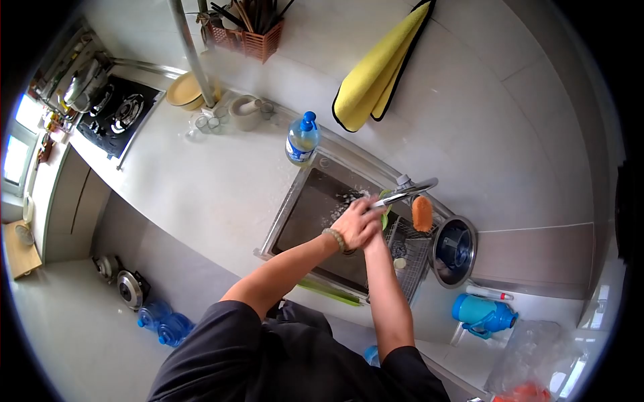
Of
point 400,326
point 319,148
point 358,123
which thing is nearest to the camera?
point 400,326

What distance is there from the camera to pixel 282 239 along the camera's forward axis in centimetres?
88.0

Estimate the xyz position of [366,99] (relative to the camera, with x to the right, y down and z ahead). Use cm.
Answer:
(11.7, -27.2, 43.4)

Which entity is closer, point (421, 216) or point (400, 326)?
point (400, 326)

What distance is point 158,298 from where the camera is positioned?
3.690 feet

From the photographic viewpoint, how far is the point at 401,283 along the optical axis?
84.3 centimetres

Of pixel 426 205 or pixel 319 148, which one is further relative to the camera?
pixel 319 148

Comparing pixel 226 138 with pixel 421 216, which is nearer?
pixel 421 216

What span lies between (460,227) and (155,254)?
1.98m

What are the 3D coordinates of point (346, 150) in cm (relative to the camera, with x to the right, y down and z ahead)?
(10.9, -22.8, 73.8)

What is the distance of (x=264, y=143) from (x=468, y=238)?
3.071ft

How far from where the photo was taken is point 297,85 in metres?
0.60

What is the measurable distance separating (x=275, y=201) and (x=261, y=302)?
1.390ft

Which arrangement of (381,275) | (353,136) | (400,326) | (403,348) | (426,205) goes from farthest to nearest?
(353,136) > (426,205) > (381,275) > (400,326) > (403,348)

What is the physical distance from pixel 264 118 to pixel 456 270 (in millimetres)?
1008

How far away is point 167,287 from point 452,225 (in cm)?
184.1

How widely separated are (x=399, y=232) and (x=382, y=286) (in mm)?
479

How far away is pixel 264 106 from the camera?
675 mm

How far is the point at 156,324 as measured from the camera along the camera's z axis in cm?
89.8

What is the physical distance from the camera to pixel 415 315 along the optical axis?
36.58 inches

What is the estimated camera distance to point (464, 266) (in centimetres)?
73.5

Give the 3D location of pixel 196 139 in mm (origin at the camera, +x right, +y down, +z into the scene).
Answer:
(-449, -271, 644)

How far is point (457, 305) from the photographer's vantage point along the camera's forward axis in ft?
2.57
